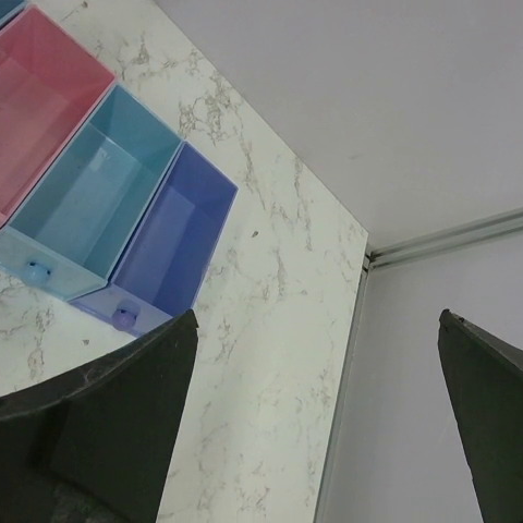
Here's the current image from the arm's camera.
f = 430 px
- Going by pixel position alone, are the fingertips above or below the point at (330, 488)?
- The fingertips appear above the point at (330, 488) in the photo.
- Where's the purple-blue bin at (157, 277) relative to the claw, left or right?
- Left, no doubt.
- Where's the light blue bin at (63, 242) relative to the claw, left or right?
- Left, no doubt.
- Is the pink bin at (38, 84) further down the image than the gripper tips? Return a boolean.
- False.
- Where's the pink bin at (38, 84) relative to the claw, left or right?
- Left, no doubt.
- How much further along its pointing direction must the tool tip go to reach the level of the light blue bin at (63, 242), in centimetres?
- Something like 17.3 cm.
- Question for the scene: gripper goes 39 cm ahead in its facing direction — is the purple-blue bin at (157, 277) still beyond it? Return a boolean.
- False
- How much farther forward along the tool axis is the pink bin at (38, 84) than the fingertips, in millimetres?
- About 291 mm.
